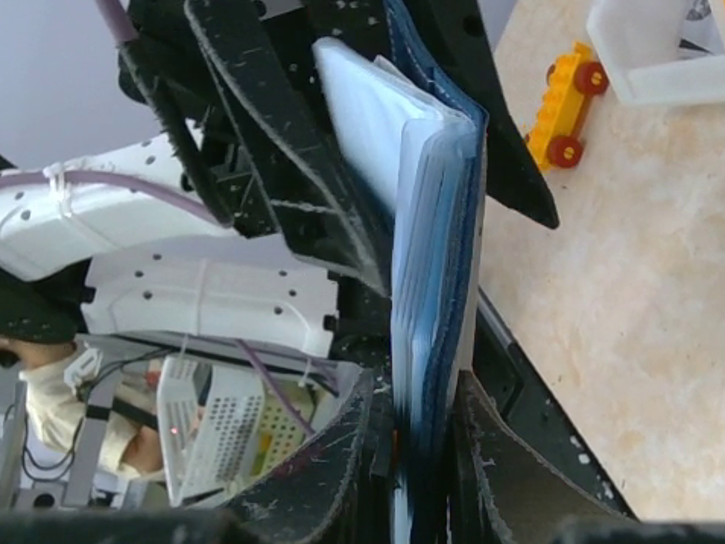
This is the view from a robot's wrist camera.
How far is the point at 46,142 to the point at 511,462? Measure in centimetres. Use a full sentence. The point at 46,142 and the point at 511,462 sit about 79.0 cm from each other.
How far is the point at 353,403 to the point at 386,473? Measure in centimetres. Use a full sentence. The point at 353,403 and the point at 386,473 sit about 1.7 cm from each other.
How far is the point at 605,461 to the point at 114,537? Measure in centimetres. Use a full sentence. The point at 605,461 and the point at 114,537 sit about 44.9 cm from each other.
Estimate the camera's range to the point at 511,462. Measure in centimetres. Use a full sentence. By my estimate, the point at 511,462 is 8.7 cm from the camera.
